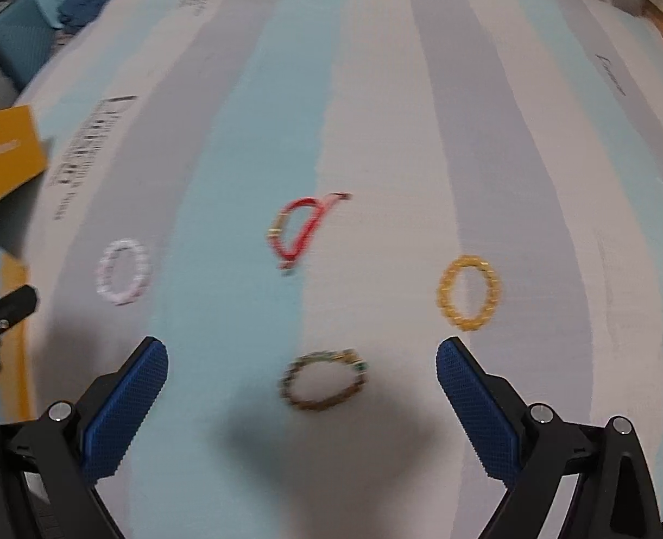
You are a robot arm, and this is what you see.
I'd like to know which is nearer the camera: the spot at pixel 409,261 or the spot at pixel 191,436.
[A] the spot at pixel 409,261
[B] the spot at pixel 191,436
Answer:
[B]
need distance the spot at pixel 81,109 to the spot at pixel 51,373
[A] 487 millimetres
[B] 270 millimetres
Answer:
[A]
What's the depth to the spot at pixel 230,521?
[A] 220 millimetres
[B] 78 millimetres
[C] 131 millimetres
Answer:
[A]
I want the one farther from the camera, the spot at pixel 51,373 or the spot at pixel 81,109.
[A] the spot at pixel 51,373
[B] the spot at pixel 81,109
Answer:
[B]
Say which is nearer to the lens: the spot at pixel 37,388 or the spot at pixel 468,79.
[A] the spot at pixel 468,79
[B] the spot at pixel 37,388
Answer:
[B]
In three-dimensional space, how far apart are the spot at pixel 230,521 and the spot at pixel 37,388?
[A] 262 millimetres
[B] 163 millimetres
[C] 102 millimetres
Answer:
[A]
